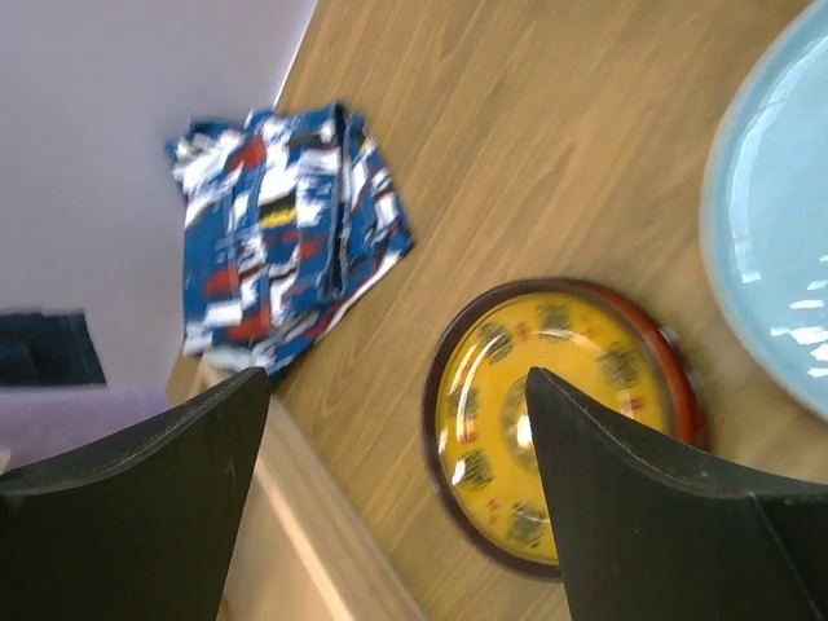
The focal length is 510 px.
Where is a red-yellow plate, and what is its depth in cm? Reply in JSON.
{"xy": [576, 329], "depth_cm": 26.1}
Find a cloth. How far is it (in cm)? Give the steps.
Position in the image: (294, 220)
Endpoints: (283, 116), (302, 350)
Apparent span = sqrt((302 - 283)^2 + (350 - 116)^2) = 235 px
True span ≈ 22.0 cm
Distance = focal length * true span / apparent span = 510 * 22.0 / 235 = 47.7 cm
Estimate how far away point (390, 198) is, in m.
0.407
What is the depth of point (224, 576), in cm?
11.8
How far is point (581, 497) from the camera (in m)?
0.102
